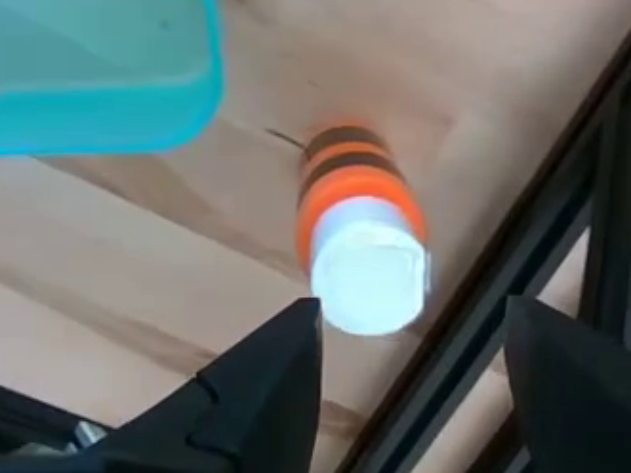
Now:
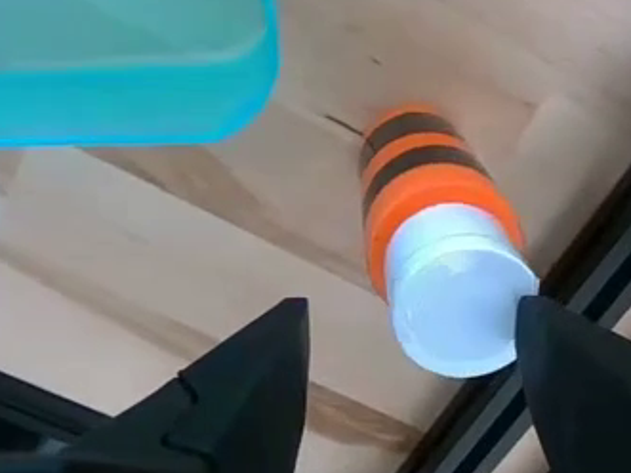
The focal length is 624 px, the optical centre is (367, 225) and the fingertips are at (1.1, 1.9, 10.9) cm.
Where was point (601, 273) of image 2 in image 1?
[514, 263]
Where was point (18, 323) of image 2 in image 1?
out of view
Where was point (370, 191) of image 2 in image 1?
[302, 191]
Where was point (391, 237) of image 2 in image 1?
[314, 226]
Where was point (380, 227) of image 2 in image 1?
[306, 219]
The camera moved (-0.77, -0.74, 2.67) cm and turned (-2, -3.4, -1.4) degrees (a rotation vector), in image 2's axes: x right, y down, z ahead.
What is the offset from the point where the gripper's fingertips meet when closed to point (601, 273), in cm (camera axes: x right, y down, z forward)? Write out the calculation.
In image 1: (514, 263)
Lens distortion: small
Without the rotation = (514, 263) rotated by (2, 3.4, 1.4) degrees = (553, 246)
Disparity in x = 553 − 601 = -48 px
Pixels from centre = 553 − 367 = 186 px
Depth = (focal length × move right − pixels from centre × move ahead) ÷ disparity = (624 × (-0.77) − 186 × 2.67) ÷ (-48) = (-480.48 − 496.62) ÷ (-48) = -977.1 ÷ (-48) = 20.4 cm
Right of the camera = (x − centre x) × depth ÷ focal length = (601 − 367) × 20.4 ÷ 624 = 7.6 cm
Down from the camera = (y − centre y) × depth ÷ focal length = (273 − 225) × 20.4 ÷ 624 = 1.6 cm
From the fingertips = (right, down, depth) − fingertips = (7.6, 1.6, 20.4) − (1.1, 1.9, 10.9) = (6.5, -0.3, 9.5) cm
If I closed now, would that point be between the fingertips? no
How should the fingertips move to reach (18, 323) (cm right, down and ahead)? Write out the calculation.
In image 1: out of view, so can't triangulate
Depth ≈ 22.1 cm
Right of the camera = (x − centre x) × depth ÷ focal length = (18 − 367) × 22.1 ÷ 624 = -12.4 cm
Down from the camera = (y − centre y) × depth ÷ focal length = (323 − 225) × 22.1 ÷ 624 = 3.5 cm
From the fingertips = (right, down, depth) − fingertips = (-12.4, 3.5, 22.1) − (1.1, 1.9, 10.9) = (-13.5, 1.6, 11.2) cm
If I closed now, would that point be between the fingertips? no
